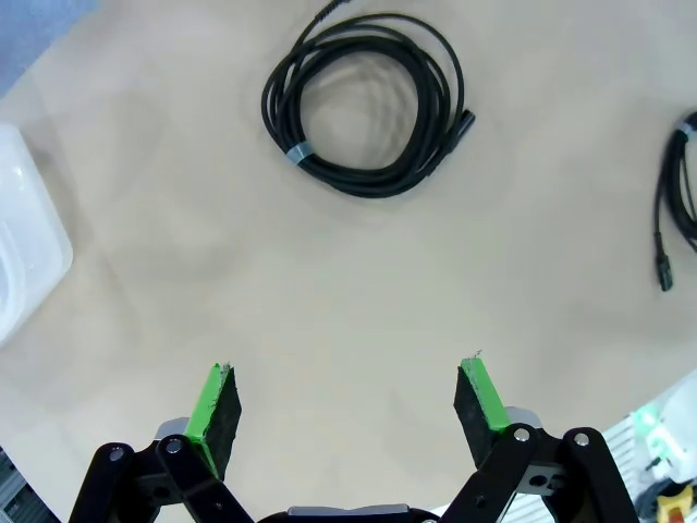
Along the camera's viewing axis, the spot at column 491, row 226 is 29.0cm out.
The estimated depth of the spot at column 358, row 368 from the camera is 32.2cm.
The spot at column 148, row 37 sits 26.0cm from the camera.
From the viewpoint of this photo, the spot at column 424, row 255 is 29.7cm away.
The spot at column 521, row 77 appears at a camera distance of 26.2cm.
